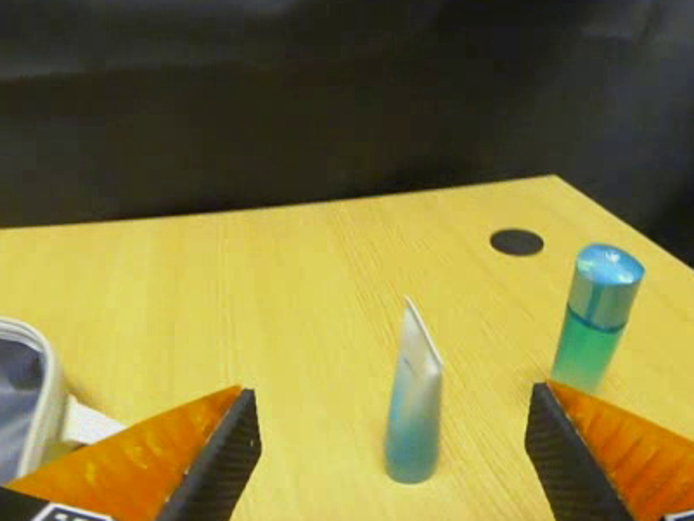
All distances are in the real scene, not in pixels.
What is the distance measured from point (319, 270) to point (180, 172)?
19.4 cm

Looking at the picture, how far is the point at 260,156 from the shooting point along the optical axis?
0.544 meters

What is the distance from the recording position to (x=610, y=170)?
24.99 inches

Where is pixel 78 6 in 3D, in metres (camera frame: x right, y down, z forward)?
(-0.254, -0.245, 0.407)

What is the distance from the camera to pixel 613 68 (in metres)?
0.550

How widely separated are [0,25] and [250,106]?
0.888 ft

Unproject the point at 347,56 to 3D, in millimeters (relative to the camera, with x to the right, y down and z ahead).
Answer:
(-3, -222, 495)

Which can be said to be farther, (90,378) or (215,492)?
(90,378)

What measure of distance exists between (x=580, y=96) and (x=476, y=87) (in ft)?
0.446

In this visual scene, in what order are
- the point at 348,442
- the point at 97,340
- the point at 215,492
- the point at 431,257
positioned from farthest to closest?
the point at 431,257, the point at 97,340, the point at 348,442, the point at 215,492

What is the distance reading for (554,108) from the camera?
57.3cm

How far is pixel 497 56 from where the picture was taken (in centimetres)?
52.6

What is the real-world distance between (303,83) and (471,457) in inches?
15.80

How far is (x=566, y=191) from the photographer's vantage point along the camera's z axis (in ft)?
1.914

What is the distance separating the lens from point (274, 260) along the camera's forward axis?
48.2cm

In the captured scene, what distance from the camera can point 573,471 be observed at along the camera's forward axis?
0.109 metres

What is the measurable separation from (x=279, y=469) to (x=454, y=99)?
0.443m

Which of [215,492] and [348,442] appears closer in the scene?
[215,492]

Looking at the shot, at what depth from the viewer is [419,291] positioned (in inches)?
17.29

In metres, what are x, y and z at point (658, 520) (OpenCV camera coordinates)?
(0.054, 0.058, 0.079)

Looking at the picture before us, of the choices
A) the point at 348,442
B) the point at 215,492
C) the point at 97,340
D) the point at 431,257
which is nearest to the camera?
the point at 215,492

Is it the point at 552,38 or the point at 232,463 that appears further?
the point at 552,38

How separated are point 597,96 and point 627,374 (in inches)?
15.85
